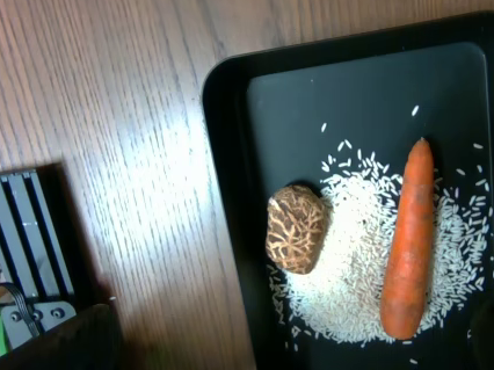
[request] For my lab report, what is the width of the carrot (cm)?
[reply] That'd be about 2.4 cm.
